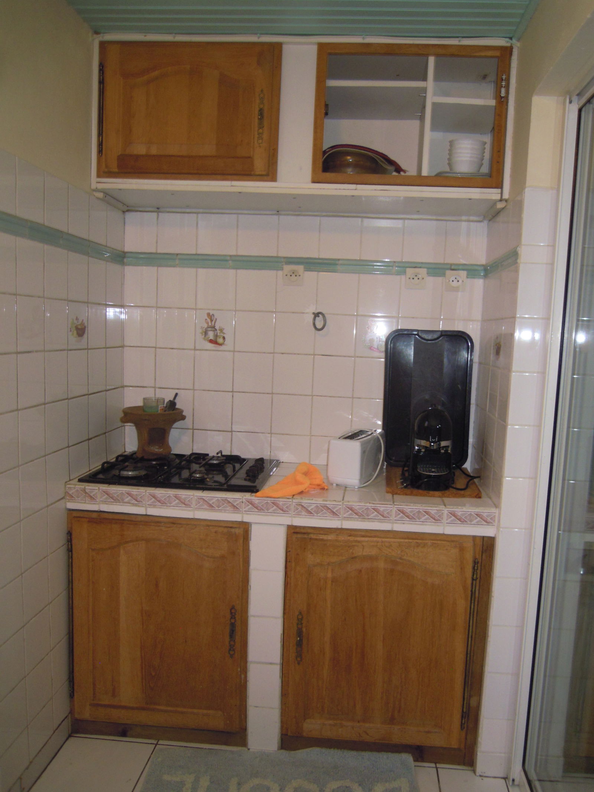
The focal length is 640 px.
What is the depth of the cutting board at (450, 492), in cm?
223.1
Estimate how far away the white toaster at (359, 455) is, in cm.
224.4
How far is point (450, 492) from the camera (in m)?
2.224
